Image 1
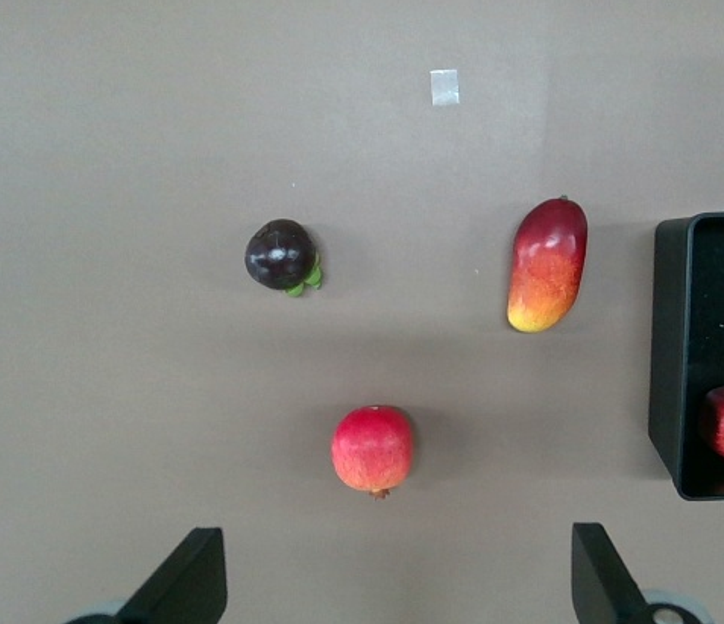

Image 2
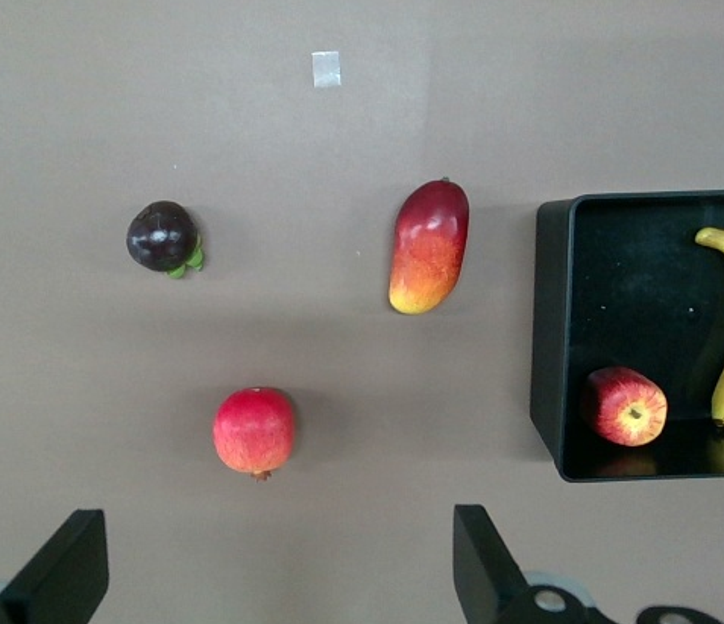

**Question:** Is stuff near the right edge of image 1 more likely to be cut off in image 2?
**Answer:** no

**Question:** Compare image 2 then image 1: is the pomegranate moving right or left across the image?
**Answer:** right

